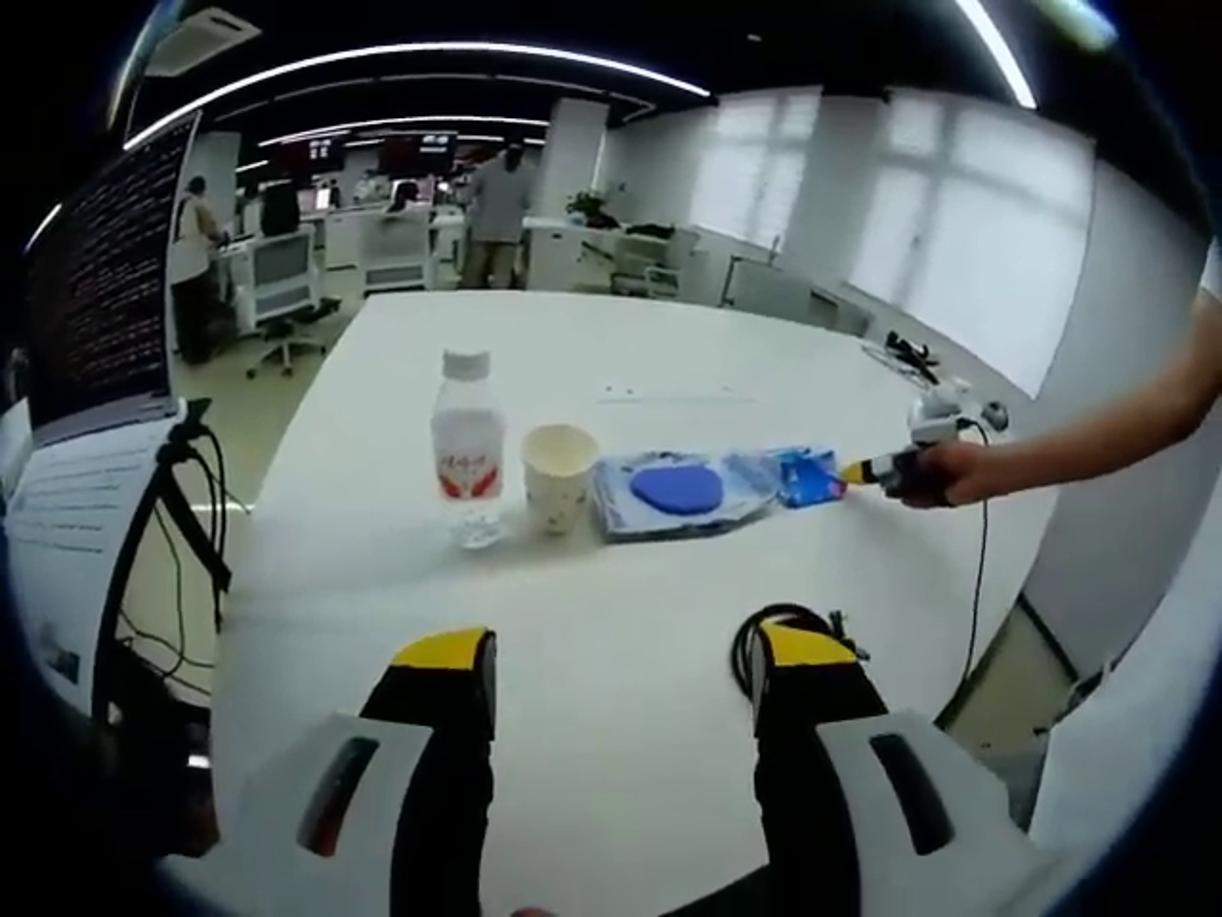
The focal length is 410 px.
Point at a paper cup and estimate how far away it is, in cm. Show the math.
Location: (558, 453)
Edge pixels: (560, 425), (560, 533)
Apparent size = 533 - 425 = 108 px
Real size ≈ 10.0 cm
Distance = focal length * real size / apparent size = 410 * 10.0 / 108 = 38.0 cm
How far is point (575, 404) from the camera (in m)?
0.574
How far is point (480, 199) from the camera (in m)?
2.116
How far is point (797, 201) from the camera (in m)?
2.783
